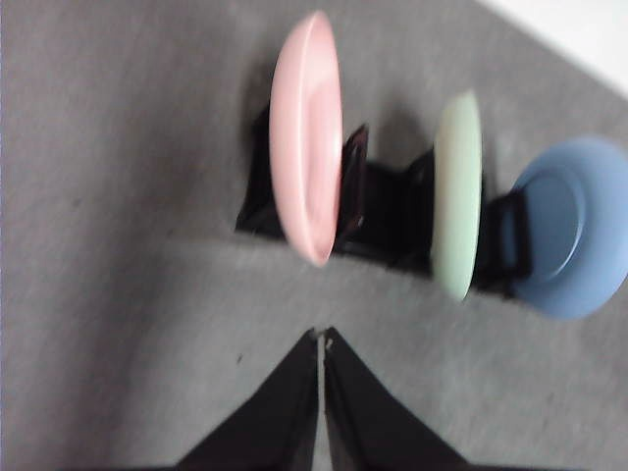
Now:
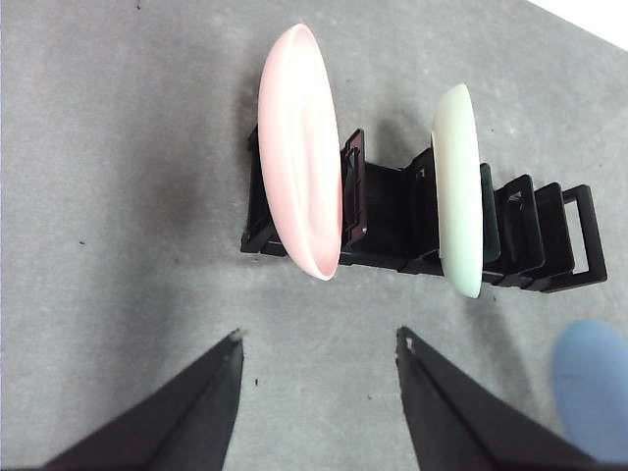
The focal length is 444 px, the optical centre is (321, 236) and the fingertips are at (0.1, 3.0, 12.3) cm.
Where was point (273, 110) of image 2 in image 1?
[287, 96]
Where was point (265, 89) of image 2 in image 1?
[280, 75]
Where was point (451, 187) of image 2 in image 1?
[451, 189]
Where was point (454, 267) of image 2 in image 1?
[445, 269]
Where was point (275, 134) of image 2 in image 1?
[286, 120]
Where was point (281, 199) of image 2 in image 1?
[285, 183]
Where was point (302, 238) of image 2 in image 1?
[303, 223]
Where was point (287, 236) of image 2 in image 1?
[287, 220]
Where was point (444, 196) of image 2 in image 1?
[443, 197]
